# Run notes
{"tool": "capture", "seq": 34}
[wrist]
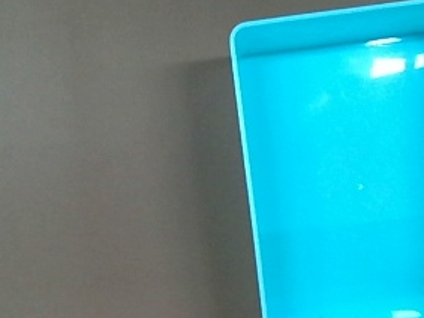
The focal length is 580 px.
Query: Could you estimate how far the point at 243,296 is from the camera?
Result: approximately 0.594 metres
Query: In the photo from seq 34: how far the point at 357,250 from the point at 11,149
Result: approximately 0.369 metres
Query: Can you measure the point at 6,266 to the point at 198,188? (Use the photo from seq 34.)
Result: approximately 0.216 metres
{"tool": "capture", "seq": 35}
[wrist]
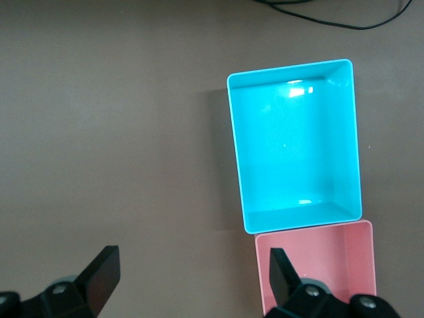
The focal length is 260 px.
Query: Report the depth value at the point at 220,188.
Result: approximately 0.606 metres
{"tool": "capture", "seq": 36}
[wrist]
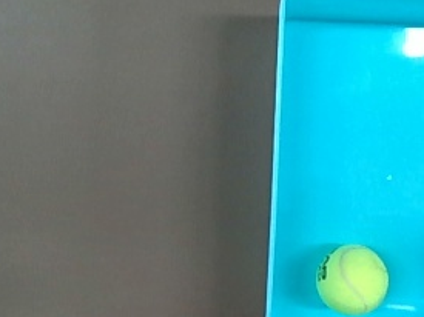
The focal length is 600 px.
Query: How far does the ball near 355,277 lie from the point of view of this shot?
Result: approximately 0.512 metres
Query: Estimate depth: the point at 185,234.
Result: approximately 0.575 metres
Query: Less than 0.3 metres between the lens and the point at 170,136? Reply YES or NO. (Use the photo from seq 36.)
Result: NO
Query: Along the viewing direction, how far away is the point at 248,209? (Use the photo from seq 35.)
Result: approximately 0.609 metres
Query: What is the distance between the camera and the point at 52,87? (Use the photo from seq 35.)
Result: approximately 0.581 metres
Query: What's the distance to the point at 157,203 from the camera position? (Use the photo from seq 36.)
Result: approximately 0.572 metres
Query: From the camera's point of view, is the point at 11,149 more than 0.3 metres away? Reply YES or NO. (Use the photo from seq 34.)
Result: YES
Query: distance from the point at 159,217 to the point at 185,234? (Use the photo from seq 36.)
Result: approximately 0.030 metres
